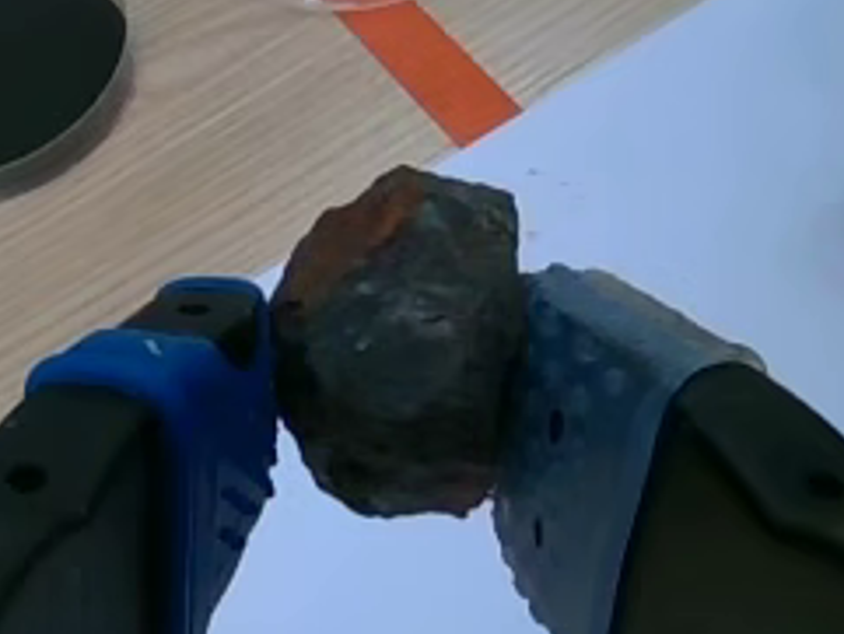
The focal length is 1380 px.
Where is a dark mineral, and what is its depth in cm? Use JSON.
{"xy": [404, 309], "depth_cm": 12.4}
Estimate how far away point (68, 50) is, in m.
0.389
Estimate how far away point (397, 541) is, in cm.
30.4
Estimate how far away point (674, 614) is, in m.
0.110
